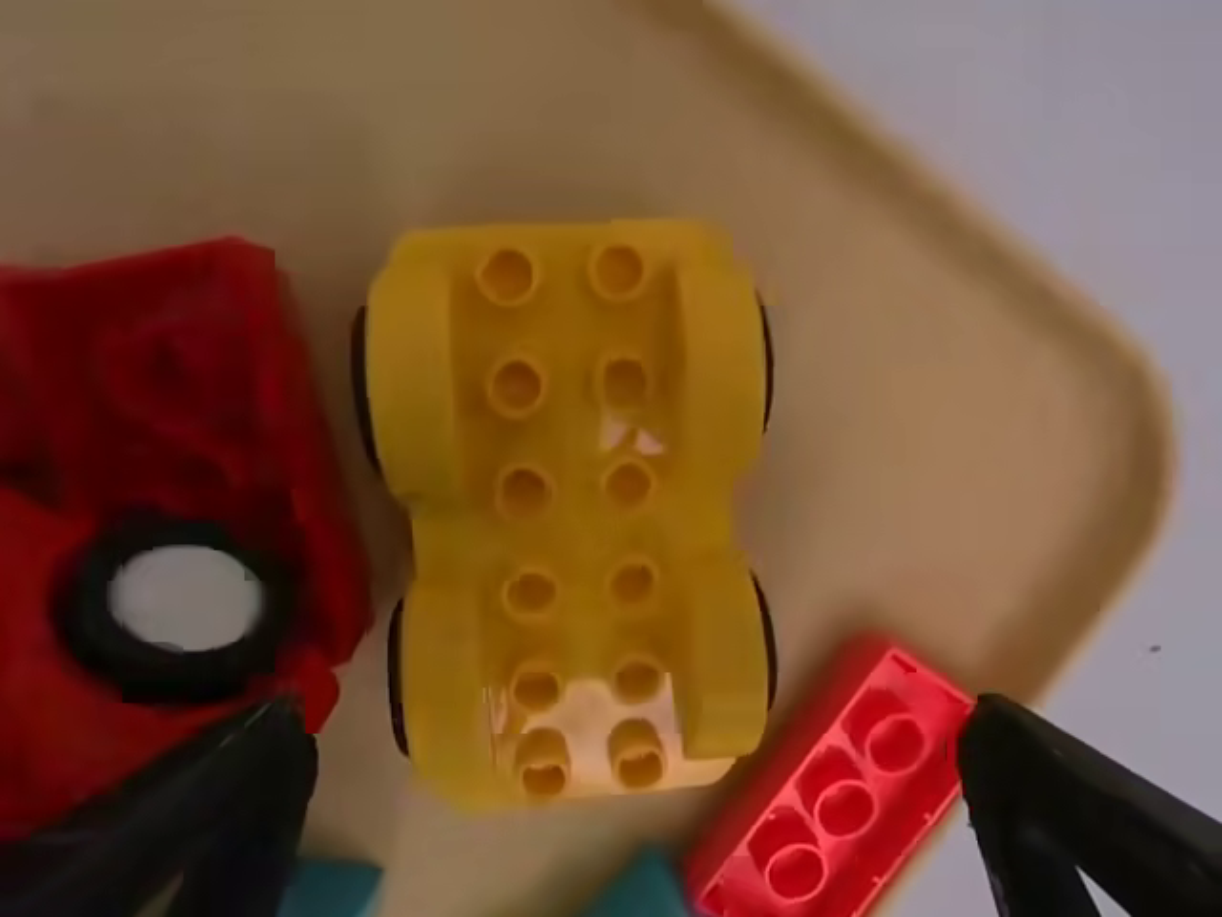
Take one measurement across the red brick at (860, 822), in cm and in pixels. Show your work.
True span ≈ 3.3 cm
Endpoints: (774, 758), (907, 857)
Span in pixels = √((907 − 774)² + (857 − 758)²) = 166 px
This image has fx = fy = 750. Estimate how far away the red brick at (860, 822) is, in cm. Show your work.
Depth = focal length × true span ÷ span in pixels = 750 × 3.3 ÷ 166 = 14.9 cm
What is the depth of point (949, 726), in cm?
14.6
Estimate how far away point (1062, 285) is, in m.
0.139
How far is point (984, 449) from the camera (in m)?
0.148
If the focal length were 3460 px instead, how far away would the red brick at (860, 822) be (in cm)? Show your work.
Depth = focal length × true span ÷ span in pixels = 3460 × 3.3 ÷ 166 = 68.8 cm
